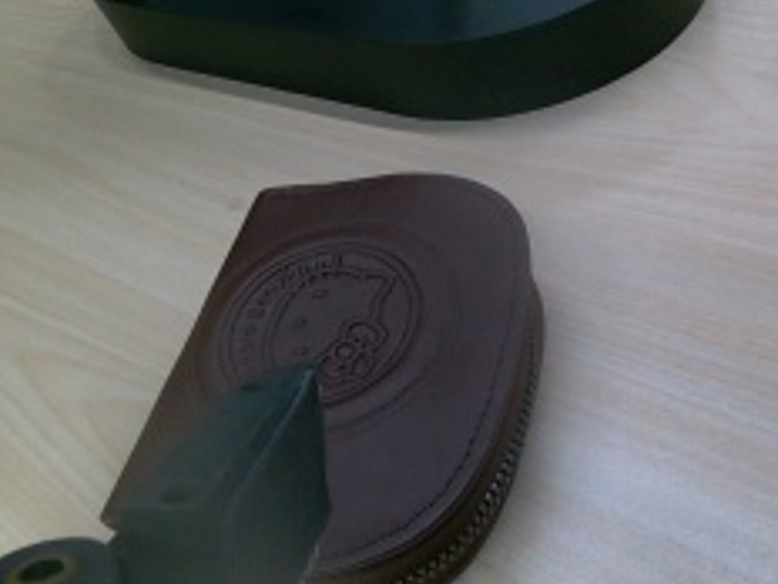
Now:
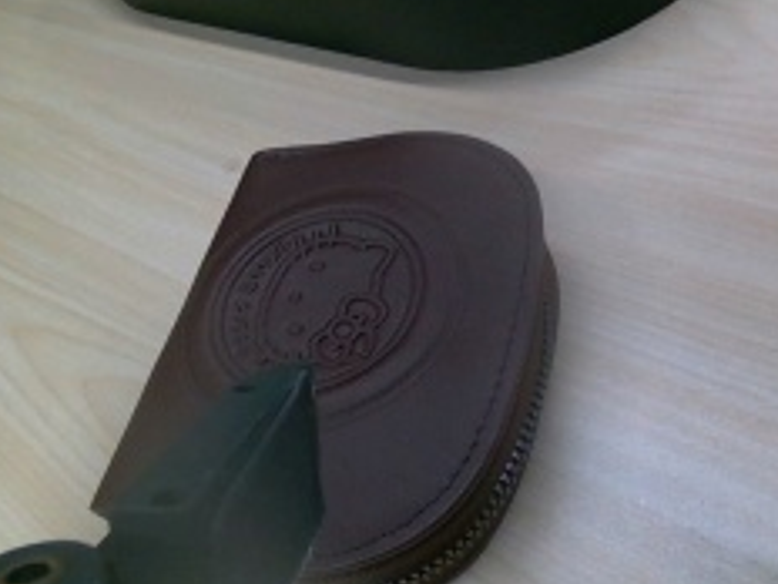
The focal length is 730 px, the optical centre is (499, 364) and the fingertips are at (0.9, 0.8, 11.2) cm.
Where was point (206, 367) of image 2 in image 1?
[214, 384]
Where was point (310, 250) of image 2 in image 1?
[313, 279]
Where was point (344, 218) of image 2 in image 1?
[346, 250]
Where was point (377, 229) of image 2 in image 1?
[376, 260]
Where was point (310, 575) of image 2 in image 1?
[315, 574]
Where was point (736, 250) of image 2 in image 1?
[707, 283]
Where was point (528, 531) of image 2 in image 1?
[515, 541]
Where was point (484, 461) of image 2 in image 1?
[476, 470]
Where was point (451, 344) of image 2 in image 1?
[445, 363]
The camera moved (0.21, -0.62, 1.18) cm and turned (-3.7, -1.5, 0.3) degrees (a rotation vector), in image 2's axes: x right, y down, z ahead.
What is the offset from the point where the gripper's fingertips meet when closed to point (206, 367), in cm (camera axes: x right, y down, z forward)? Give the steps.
Same point in image 1: (214, 384)
Lens distortion: small
Without the rotation = (214, 384) rotated by (3.7, 1.5, -0.3) degrees = (236, 338)
Disparity in x = 236 - 206 = 30 px
Pixels from centre = 236 - 499 = -263 px
Depth = (focal length * move right - pixels from centre * move ahead) / disparity = (730 * 0.21 - (-263) * 1.18) / 30 = (153.3 - (-310.34)) / 30 = 463.64 / 30 = 15.5 cm
Right of the camera = (x - centre x) * depth / focal length = (206 - 499) * 15.5 / 730 = -6.2 cm
Down from the camera = (y - centre y) * depth / focal length = (367 - 364) * 15.5 / 730 = 0.1 cm
From the fingertips = (right, down, depth) - fingertips = (-6.2, 0.1, 15.5) - (0.9, 0.8, 11.2) = (-7.1, -0.7, 4.3) cm
Between the fingers? no
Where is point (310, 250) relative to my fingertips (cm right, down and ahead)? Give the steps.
Same point in image 1: (313, 279)
Lens distortion: small
Without the rotation = (313, 279) rotated by (3.7, 1.5, -0.3) degrees = (331, 232)
Disparity in x = 331 - 310 = 21 px
Pixels from centre = 331 - 499 = -168 px
Depth = (focal length * move right - pixels from centre * move ahead) / disparity = (730 * 0.21 - (-168) * 1.18) / 21 = (153.3 - (-198.24)) / 21 = 351.54 / 21 = 16.7 cm
Right of the camera = (x - centre x) * depth / focal length = (310 - 499) * 16.7 / 730 = -4.3 cm
Down from the camera = (y - centre y) * depth / focal length = (250 - 364) * 16.7 / 730 = -2.6 cm
From the fingertips = (right, down, depth) - fingertips = (-4.3, -2.6, 16.7) - (0.9, 0.8, 11.2) = (-5.2, -3.4, 5.5) cm
Between the fingers? no
